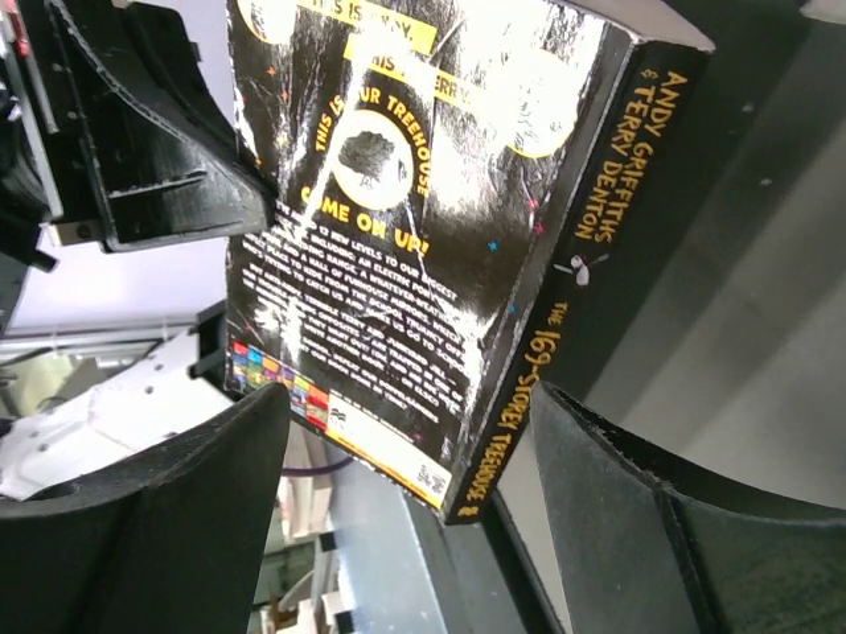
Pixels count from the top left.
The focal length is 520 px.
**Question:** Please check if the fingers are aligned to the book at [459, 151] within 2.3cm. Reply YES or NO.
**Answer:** NO

